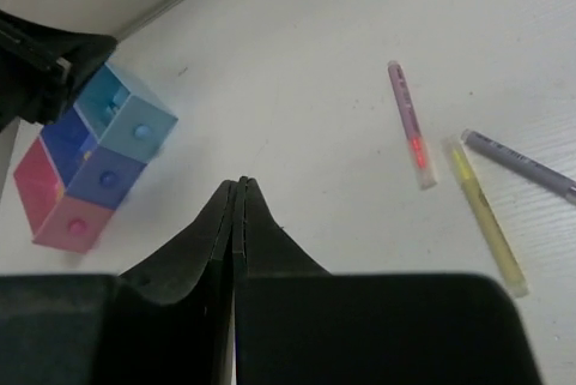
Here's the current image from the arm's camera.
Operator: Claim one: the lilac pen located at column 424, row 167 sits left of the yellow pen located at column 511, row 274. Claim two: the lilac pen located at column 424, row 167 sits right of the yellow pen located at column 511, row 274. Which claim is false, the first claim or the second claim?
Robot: the second claim
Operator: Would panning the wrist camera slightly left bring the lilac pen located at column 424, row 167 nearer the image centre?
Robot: no
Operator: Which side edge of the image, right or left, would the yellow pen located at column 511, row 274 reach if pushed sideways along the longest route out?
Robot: left
